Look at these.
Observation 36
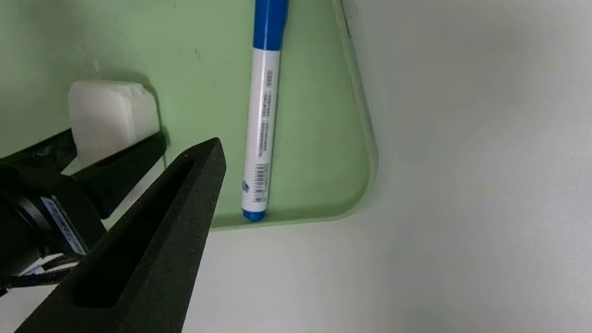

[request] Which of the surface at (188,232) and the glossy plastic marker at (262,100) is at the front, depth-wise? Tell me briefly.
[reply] Looks like the surface at (188,232).
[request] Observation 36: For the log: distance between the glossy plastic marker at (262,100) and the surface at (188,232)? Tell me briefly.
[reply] Approximately 20.0 centimeters.
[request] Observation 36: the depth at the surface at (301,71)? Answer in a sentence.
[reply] It's 29.3 centimeters away.
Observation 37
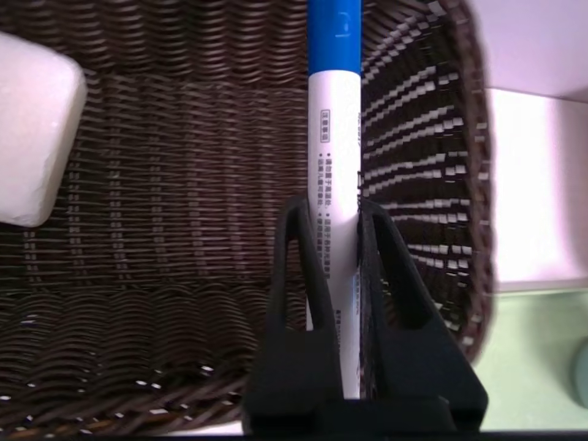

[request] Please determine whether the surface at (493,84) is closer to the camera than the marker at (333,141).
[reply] Nope
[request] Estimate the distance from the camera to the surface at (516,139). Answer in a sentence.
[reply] It's about 33.0 centimeters away.
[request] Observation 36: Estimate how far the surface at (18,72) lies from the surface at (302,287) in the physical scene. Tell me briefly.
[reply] Just about 28.0 centimeters.
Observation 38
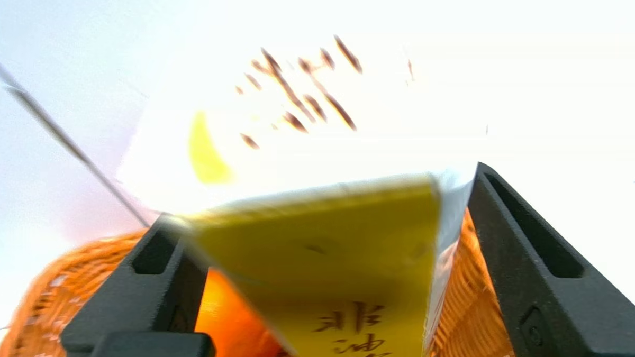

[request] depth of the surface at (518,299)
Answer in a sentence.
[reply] I'd estimate 8.6 centimeters.
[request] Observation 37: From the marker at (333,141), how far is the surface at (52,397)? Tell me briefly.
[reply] Best guess: 13.0 centimeters.
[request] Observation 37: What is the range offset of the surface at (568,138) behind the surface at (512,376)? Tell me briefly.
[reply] By about 5.0 centimeters.
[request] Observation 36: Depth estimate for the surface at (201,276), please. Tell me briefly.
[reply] Roughly 38.2 centimeters from the viewpoint.
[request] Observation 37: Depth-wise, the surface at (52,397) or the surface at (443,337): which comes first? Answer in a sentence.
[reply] The surface at (443,337) is closer to the camera.
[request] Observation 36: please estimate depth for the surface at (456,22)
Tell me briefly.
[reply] Around 24.3 centimeters.
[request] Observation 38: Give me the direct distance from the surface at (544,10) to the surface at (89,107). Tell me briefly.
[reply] Just about 25.5 centimeters.
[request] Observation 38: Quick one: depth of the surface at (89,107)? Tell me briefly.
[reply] Maybe 18.6 centimeters.
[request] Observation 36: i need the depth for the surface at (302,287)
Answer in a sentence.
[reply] I'd estimate 33.5 centimeters.
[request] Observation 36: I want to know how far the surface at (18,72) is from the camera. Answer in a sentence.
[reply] It's about 42.3 centimeters away.
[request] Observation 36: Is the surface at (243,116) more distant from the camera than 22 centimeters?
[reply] Yep
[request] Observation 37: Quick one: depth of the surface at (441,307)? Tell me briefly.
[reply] Somewhere near 19.2 centimeters.
